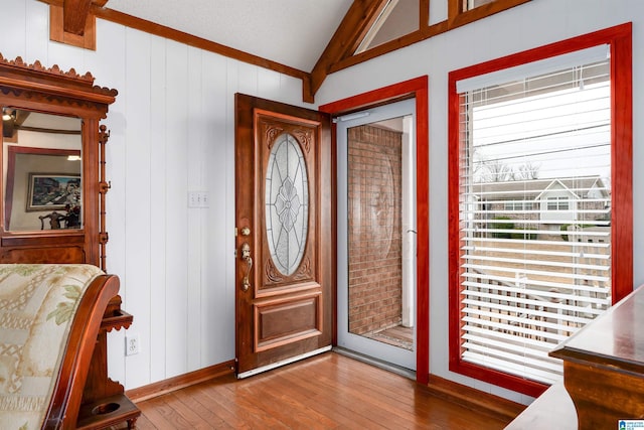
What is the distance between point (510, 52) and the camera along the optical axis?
2.37 metres

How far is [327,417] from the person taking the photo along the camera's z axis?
91.9 inches

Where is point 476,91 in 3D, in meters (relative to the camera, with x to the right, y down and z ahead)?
(0.98, -0.79, 2.54)

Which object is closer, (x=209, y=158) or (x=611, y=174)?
(x=611, y=174)

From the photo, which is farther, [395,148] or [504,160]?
[395,148]

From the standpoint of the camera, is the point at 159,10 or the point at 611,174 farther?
the point at 159,10

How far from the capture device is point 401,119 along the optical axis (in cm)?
315

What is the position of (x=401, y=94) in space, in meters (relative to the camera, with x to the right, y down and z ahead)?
(0.59, -0.89, 2.94)

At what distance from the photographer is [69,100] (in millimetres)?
2164

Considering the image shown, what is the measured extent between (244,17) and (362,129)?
1.27 m

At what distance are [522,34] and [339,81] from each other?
1.51 meters

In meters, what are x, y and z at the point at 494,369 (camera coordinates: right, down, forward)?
(1.05, 0.93, 2.43)

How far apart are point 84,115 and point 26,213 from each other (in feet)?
1.99

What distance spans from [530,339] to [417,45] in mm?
2060

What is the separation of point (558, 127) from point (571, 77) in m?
0.27

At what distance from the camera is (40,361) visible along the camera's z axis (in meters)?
1.02

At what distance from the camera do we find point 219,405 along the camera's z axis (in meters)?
2.49

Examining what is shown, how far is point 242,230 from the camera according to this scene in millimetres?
2826

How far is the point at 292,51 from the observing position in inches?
132

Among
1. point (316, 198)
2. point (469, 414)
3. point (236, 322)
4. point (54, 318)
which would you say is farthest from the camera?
point (316, 198)

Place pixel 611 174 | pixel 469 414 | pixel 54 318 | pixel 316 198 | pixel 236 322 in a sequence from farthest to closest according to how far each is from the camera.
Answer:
pixel 316 198, pixel 236 322, pixel 469 414, pixel 611 174, pixel 54 318

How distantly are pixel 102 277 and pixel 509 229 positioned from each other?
216 cm

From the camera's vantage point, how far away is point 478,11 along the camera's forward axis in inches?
98.0
